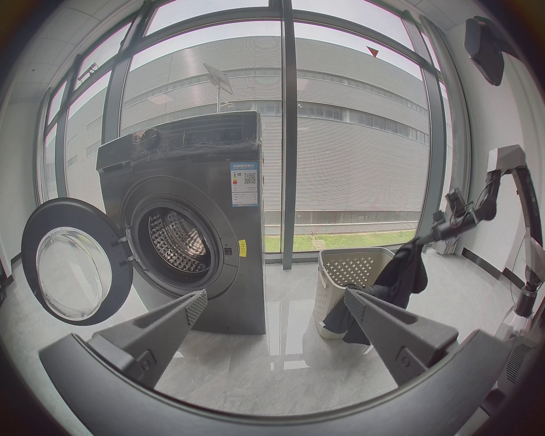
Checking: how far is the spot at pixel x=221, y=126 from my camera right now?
Its depth is about 12.0 inches.

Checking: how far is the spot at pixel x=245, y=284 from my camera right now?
Its depth is about 17.7 inches.

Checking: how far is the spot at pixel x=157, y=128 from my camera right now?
Its depth is about 11.6 inches.

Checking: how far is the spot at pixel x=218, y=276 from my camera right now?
Its depth is about 17.4 inches.

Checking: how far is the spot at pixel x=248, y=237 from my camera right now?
Its depth is about 15.6 inches.

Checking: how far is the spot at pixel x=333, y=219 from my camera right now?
Its depth is about 43.0 inches.

